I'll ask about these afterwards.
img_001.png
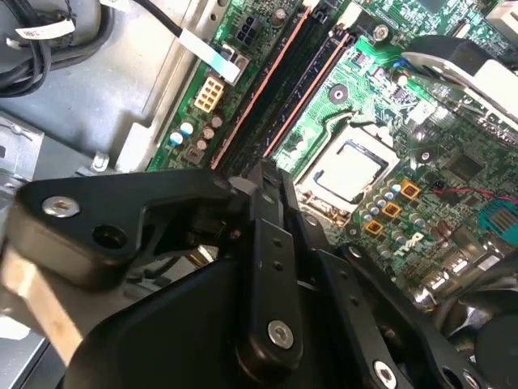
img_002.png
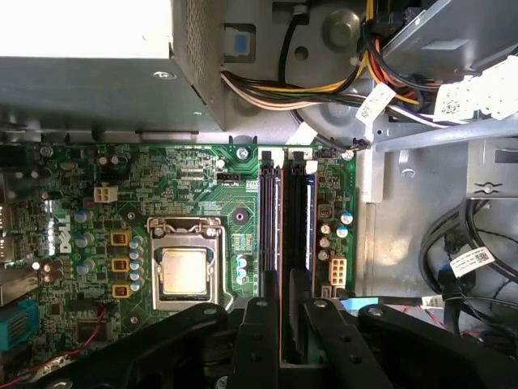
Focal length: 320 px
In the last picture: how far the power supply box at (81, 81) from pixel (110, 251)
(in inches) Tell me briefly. Somewhere around 6.0 inches.
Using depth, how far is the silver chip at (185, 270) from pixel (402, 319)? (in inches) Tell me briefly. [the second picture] Best guess: 6.0 inches.
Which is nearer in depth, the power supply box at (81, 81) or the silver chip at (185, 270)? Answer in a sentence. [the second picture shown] The power supply box is nearer.
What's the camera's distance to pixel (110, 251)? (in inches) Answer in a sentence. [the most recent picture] I'd estimate 8.7 inches.
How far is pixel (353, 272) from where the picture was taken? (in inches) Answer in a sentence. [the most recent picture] I'd say 9.4 inches.
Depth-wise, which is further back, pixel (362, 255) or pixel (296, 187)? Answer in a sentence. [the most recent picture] That's pixel (362, 255).
